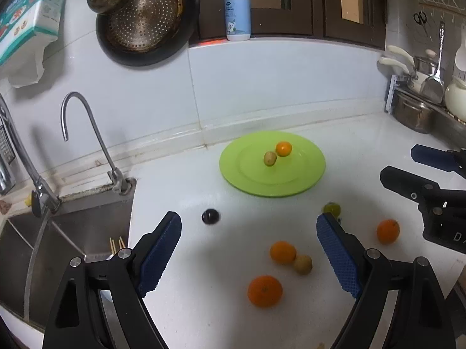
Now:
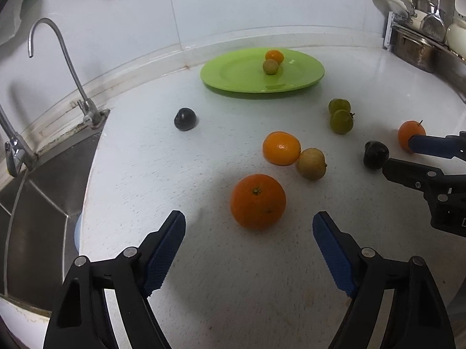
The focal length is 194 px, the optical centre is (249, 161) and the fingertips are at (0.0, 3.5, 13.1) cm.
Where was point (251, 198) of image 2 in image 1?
[260, 293]
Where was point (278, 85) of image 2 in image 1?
[285, 184]
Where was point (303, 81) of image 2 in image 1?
[306, 182]
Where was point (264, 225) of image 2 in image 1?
[268, 304]
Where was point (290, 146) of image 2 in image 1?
[288, 251]
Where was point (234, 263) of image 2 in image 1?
[248, 325]
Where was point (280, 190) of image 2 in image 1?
[279, 286]
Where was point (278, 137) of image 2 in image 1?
[280, 246]
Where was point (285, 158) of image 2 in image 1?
[284, 261]
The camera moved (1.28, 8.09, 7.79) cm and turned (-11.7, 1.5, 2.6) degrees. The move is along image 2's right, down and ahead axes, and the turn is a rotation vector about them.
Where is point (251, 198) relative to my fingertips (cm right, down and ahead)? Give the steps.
Match in image 1: (260, 293)
Lens distortion: too large to triangulate
Depth by eye ≈ 12.7 cm
Right of the camera = (x - centre x) · depth / focal length = (251 - 249) · 12.7 / 194 = 0.1 cm
Down from the camera = (y - centre y) · depth / focal length = (198 - 161) · 12.7 / 194 = 2.4 cm
Offset = (right, down, depth) - fingertips = (0.1, 2.4, 12.7) - (0.0, 3.5, 13.1) = (0.1, -1.1, -0.4) cm
Would the fingertips close on that exact spot? maybe
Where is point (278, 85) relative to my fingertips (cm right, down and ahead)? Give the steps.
Match in image 1: (285, 184)
Lens distortion: too large to triangulate
Depth by eye ≈ 28.1 cm
Right of the camera ≈ 4.5 cm
Down from the camera ≈ -11.8 cm
Offset = (right, down, depth) - fingertips = (4.5, -11.8, 28.1) - (0.0, 3.5, 13.1) = (4.5, -15.3, 15.0) cm
Would the fingertips close on that exact spot? no
